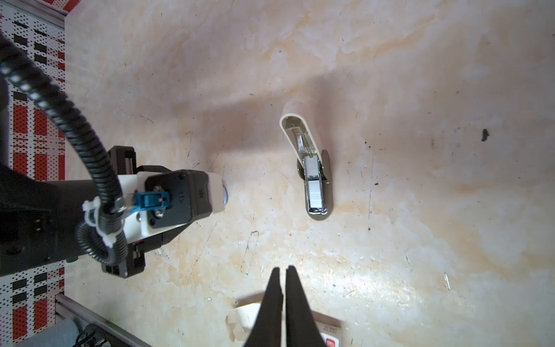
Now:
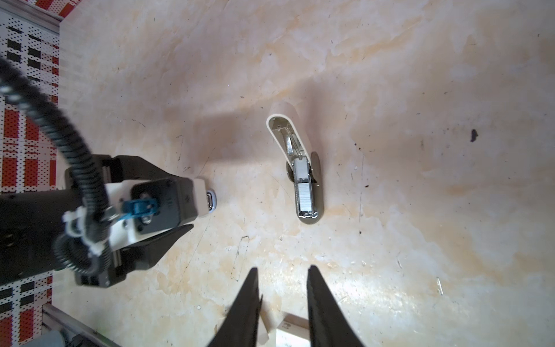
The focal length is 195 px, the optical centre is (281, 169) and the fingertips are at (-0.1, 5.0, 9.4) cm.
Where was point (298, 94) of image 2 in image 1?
[308, 92]
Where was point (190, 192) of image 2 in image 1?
[205, 186]
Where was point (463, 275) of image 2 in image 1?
[471, 271]
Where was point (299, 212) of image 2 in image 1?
[309, 208]
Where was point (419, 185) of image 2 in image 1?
[429, 183]
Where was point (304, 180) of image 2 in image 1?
[315, 177]
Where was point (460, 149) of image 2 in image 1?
[471, 148]
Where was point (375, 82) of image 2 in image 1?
[386, 80]
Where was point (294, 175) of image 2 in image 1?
[305, 173]
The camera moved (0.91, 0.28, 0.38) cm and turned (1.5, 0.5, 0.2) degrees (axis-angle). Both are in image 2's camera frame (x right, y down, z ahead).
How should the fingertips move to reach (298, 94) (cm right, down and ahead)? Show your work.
Same point in image 1: (308, 92)
Lens distortion: small
Without the rotation = (308, 92) rotated by (-1.5, -0.5, -0.2) degrees = (306, 98)
Parallax in x = 306 - 298 = 8 px, too small to triangulate
Estimated depth ≈ 21.3 cm
Right of the camera ≈ 1.9 cm
Down from the camera ≈ -7.7 cm
Offset = (right, down, depth) - fingertips = (1.9, -7.7, 21.3) - (-0.1, 5.0, 9.4) = (2.0, -12.7, 11.9) cm
Between the fingers? no
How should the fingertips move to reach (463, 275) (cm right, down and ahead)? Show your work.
Same point in image 1: (471, 271)
Lens distortion: small
Without the rotation = (471, 271) rotated by (-1.5, -0.5, -0.2) degrees = (471, 276)
Parallax in x = 471 - 463 = 8 px, too small to triangulate
Estimated depth ≈ 14.7 cm
Right of the camera ≈ 13.8 cm
Down from the camera ≈ 7.5 cm
Offset = (right, down, depth) - fingertips = (13.8, 7.5, 14.7) - (-0.1, 5.0, 9.4) = (13.9, 2.5, 5.3) cm
Between the fingers? no
